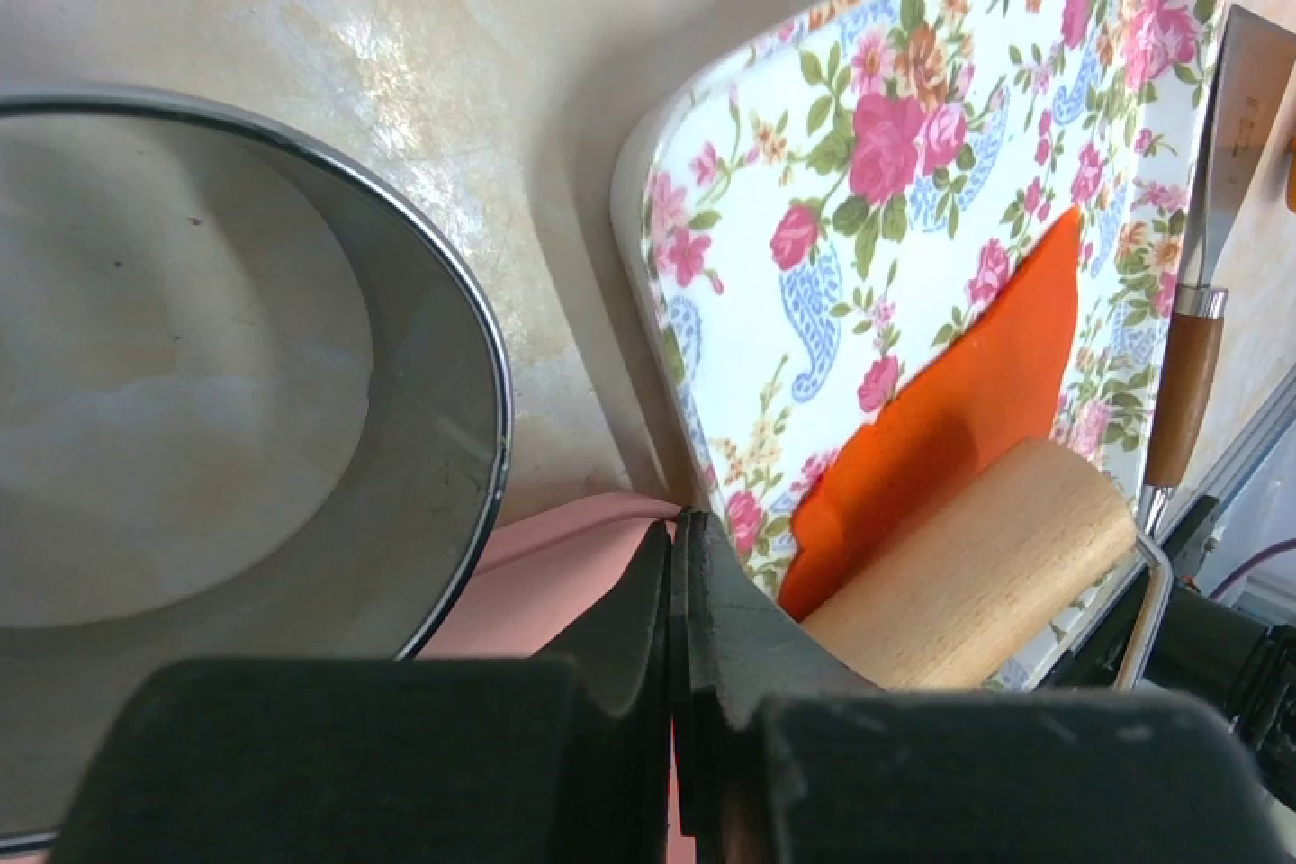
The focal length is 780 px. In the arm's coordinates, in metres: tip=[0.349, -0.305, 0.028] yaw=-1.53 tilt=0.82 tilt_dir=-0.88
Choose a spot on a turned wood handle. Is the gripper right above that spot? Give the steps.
Turned wood handle: at (1194, 346)
Going straight down, the gripper lands at: (640, 506)
Offset right in the picture ~ 0.290 m
Offset up in the picture ~ -0.020 m (measured parallel to the ground, though from here the point appears above the landing spot)
Picture right, in the arm's axes = (cos(yaw), sin(yaw)) = (cos(-1.53), sin(-1.53)) = (0.041, -0.999)
Picture up, in the arm's axes = (-sin(yaw), cos(yaw)) = (0.999, 0.041)
Move = offset right * picture right + offset up * picture up = 0.290 * (0.041, -0.999) + (-0.020) * (0.999, 0.041) = (-0.008, -0.291) m
Target = tip + move = (0.349, -0.305) + (-0.008, -0.291) = (0.341, -0.596) m
Distance to move = sqrt((-0.008)**2 + (-0.291)**2) = 0.291 m
Lined up (within 0.02 m)? 0.291 >= 0.02, so no
